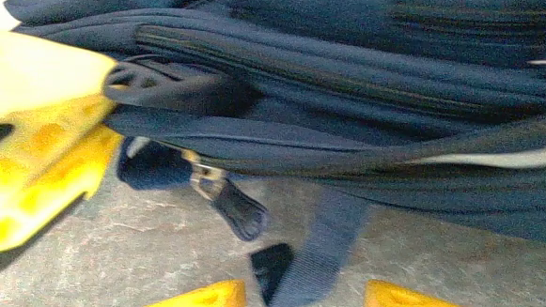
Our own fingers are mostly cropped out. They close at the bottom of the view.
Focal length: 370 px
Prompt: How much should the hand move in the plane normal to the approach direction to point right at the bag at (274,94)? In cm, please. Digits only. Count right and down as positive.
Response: [-1.0, -3.8]

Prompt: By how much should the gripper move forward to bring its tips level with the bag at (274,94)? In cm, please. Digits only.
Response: 5.1

